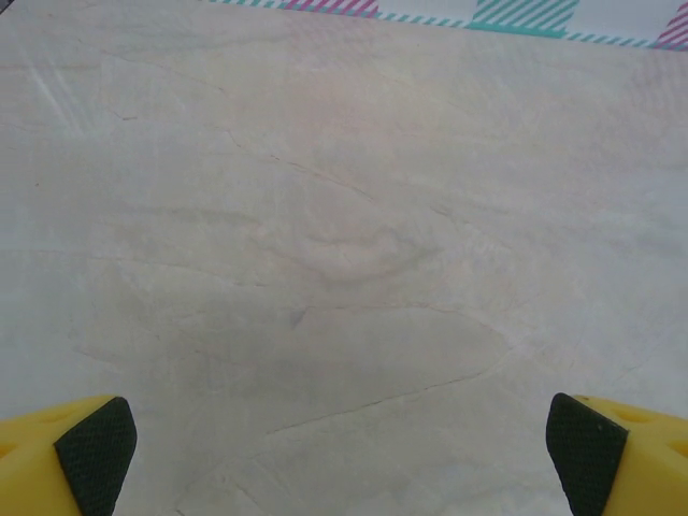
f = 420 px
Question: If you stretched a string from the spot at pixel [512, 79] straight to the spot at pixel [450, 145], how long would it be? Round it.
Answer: 10cm

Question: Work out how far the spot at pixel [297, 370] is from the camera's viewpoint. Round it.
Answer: 19cm

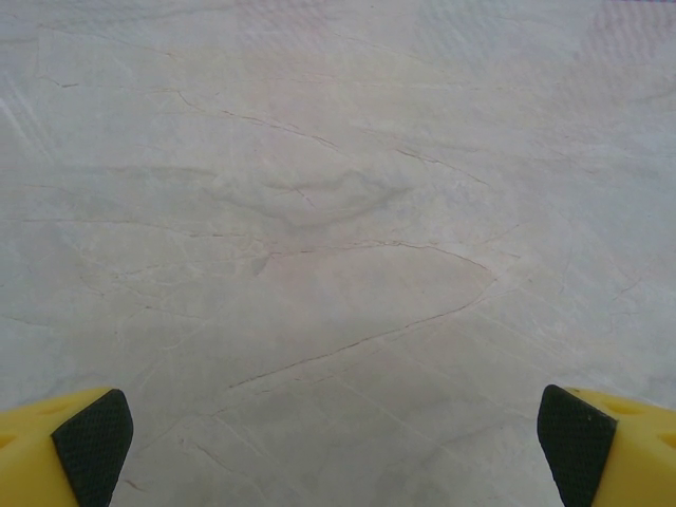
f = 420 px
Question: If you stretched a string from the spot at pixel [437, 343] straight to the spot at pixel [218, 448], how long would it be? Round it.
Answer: 9cm

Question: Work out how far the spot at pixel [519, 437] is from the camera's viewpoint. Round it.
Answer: 14cm

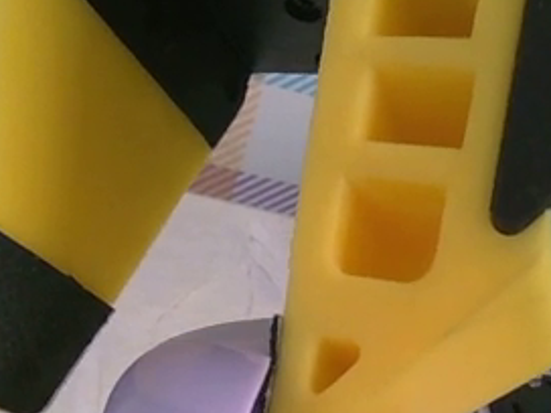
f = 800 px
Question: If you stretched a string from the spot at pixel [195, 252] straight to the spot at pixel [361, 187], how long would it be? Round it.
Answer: 52cm

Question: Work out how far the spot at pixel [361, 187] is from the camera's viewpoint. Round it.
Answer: 8cm

